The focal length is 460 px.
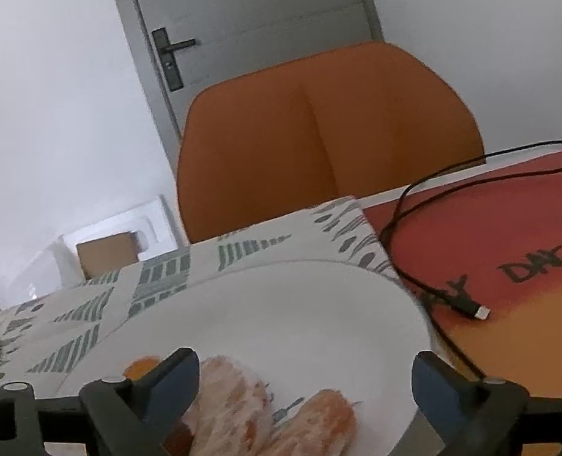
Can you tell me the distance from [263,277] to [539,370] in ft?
0.583

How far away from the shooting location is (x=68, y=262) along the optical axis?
64.45 inches

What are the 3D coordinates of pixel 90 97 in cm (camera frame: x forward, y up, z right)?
(154.6, 48.6, -70.6)

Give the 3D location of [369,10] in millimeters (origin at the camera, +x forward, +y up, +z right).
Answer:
(1533, 808, 315)

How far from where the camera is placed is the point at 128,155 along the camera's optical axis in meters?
1.630

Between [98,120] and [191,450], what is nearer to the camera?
[191,450]

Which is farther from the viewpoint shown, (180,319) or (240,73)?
(240,73)

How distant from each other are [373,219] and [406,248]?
7.4cm

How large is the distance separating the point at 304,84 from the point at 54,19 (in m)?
1.251

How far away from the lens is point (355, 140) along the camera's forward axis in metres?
0.728

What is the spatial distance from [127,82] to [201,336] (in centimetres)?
148.8

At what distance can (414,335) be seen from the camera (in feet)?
0.642

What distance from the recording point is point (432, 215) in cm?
40.4

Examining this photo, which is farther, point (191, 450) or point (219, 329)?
point (219, 329)

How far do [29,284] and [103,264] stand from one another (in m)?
0.314

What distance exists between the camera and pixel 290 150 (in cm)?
72.3

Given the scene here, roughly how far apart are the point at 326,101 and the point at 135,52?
106.0cm

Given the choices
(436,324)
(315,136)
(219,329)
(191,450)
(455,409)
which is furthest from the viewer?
(315,136)

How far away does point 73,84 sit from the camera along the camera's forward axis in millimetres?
1521

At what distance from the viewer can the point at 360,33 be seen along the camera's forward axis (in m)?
1.570

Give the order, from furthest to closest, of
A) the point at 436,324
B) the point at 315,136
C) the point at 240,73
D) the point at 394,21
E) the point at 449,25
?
the point at 240,73
the point at 394,21
the point at 449,25
the point at 315,136
the point at 436,324

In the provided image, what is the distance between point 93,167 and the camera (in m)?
1.628

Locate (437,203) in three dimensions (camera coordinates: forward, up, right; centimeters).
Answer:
(42.3, 2.4, 15.0)
